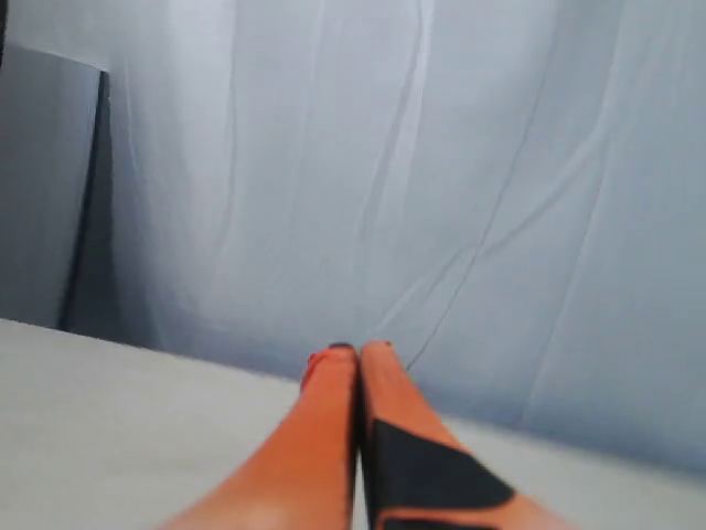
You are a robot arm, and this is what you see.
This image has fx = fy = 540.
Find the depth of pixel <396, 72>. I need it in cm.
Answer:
70.6 cm.
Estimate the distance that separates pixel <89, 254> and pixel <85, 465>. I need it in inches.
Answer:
16.2 in.
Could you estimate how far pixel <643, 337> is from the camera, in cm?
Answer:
80.6 cm.
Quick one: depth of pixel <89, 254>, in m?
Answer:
0.800 m.
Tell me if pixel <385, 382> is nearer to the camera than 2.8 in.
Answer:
Nope.
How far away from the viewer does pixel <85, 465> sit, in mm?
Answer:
460 mm.
